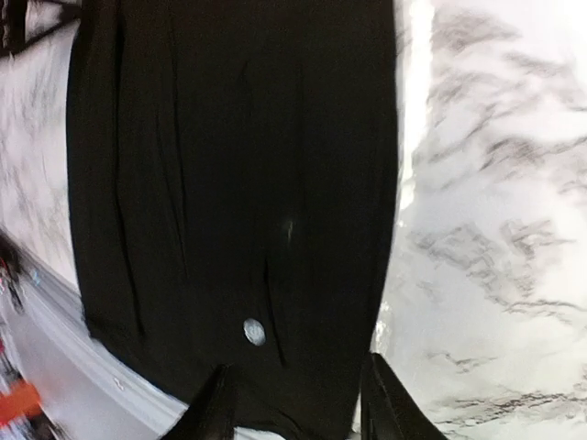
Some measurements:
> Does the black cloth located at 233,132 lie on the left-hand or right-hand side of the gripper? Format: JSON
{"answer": "left"}
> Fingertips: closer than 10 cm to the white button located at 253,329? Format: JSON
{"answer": true}
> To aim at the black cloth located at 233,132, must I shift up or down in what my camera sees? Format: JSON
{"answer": "up"}
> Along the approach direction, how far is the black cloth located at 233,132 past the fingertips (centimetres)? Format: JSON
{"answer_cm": 8.8}
